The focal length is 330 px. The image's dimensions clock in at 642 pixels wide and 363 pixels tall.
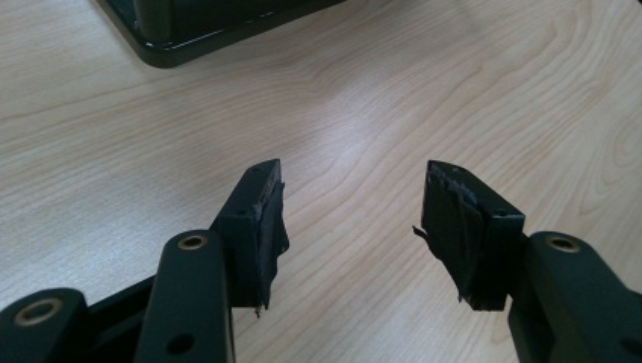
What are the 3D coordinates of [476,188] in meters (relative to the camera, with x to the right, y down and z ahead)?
(0.039, 0.002, 0.082)

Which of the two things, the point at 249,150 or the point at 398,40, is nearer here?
the point at 249,150

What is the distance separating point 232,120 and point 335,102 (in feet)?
0.205

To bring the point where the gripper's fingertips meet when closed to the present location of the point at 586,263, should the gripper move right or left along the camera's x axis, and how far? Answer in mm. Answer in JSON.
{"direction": "right", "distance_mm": 40}

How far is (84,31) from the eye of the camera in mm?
161

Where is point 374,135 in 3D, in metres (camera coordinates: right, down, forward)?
(0.032, -0.028, 0.198)

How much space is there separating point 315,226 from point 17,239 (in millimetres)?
120

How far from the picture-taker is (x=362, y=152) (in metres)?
0.190

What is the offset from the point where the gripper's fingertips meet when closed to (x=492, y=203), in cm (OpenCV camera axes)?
(2.9, 0.3, -3.7)

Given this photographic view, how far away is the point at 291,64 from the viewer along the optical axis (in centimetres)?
19.6

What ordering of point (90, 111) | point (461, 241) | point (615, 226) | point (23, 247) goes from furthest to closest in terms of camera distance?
1. point (615, 226)
2. point (90, 111)
3. point (23, 247)
4. point (461, 241)

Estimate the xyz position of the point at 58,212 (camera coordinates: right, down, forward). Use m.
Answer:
(-0.106, 0.012, 0.131)

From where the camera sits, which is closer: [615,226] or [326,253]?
[326,253]

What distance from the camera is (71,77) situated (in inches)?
5.97

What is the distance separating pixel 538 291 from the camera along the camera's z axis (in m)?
0.062

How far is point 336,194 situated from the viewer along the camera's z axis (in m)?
0.175

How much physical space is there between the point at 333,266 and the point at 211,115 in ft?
0.322

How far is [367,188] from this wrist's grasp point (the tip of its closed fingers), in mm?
73

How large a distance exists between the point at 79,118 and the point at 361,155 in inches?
5.47

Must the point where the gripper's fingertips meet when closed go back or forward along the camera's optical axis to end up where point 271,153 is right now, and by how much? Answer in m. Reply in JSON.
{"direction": "forward", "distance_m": 0.060}

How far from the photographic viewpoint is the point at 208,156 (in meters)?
0.159

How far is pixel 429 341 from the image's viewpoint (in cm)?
16.3

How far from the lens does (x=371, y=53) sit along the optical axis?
0.726 ft

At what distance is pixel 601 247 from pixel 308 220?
0.215 meters

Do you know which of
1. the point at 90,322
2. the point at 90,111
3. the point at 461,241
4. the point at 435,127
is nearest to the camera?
the point at 90,322

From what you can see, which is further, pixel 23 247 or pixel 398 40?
pixel 398 40

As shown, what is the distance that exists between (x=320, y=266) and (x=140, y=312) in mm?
101
